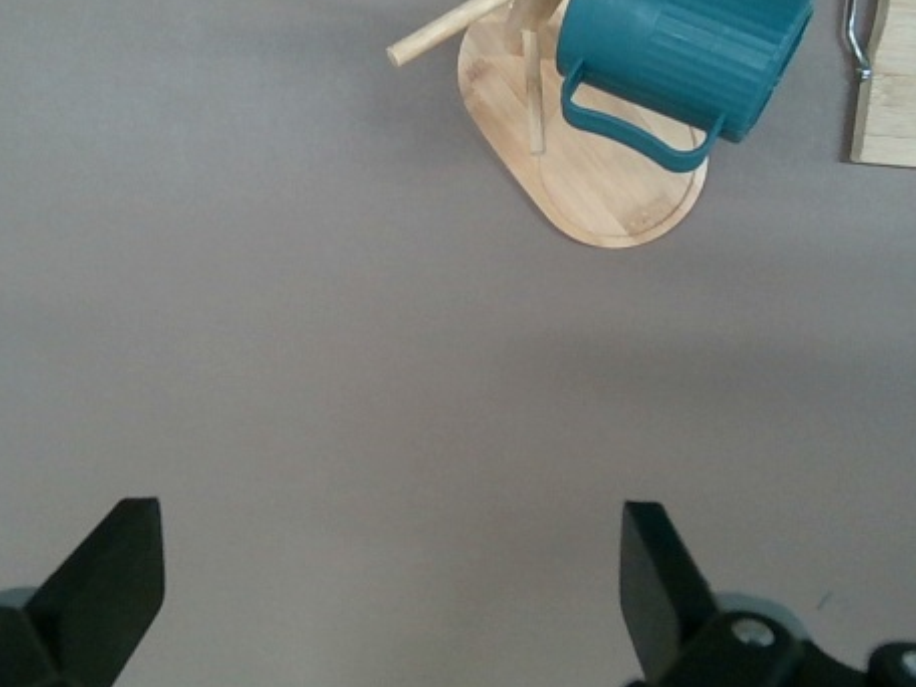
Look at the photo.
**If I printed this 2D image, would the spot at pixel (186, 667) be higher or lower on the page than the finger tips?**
lower

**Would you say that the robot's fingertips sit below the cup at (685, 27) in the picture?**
yep

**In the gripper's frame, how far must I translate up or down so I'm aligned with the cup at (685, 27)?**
0.144 metres up

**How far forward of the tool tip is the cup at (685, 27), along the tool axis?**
around 0.184 metres

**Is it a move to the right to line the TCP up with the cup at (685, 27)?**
yep

